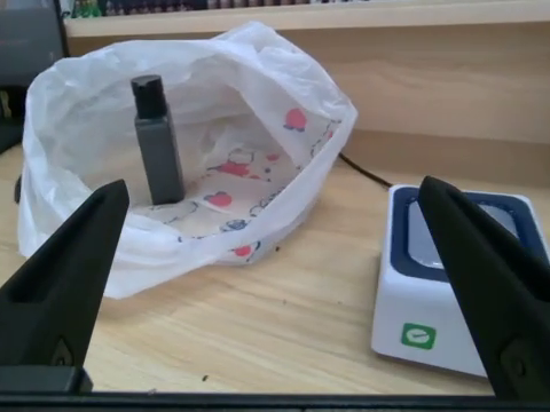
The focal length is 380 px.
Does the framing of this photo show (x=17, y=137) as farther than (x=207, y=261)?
Yes

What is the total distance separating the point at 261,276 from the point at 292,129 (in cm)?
18.9

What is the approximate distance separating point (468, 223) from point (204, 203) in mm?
333

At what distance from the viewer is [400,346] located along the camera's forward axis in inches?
9.26

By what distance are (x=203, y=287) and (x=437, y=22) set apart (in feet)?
1.130

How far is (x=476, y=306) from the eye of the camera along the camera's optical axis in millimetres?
95

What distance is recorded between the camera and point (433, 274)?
0.744 feet

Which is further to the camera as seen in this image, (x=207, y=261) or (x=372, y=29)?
(x=372, y=29)

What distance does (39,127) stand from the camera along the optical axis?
0.331 meters

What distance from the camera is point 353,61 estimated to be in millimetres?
537

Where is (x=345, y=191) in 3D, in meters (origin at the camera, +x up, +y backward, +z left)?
(0.016, -0.427, -0.077)

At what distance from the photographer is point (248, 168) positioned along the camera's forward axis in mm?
483

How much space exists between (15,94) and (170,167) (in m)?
0.540

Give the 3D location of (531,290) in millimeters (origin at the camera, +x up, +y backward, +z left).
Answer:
(-18, -85, -55)

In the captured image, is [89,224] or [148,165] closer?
[89,224]

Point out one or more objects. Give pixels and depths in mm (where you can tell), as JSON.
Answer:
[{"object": "white plastic shopping bag", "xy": [296, 172]}, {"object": "white barcode scanner", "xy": [415, 303], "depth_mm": 223}, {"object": "dark bottle", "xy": [157, 144], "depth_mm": 377}]

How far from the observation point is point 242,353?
25.3cm

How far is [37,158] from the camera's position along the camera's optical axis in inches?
12.28
